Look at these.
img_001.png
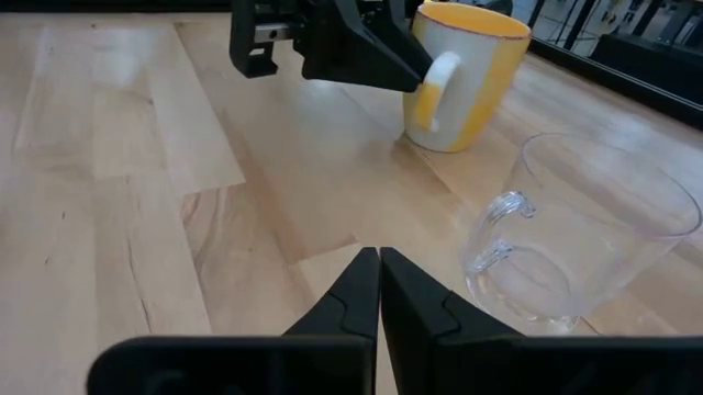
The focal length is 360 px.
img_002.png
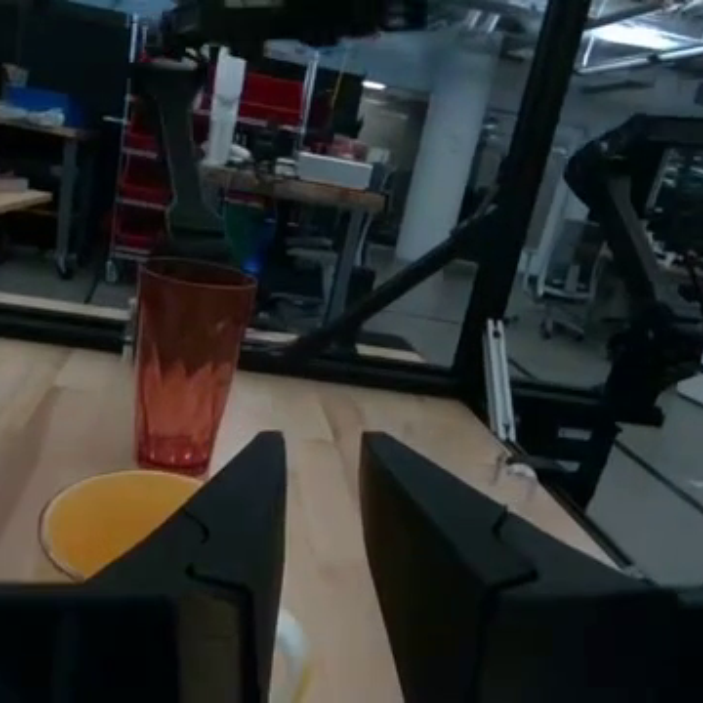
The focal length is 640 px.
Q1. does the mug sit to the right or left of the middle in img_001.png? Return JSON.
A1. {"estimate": "right"}

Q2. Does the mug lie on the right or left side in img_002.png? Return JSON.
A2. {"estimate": "left"}

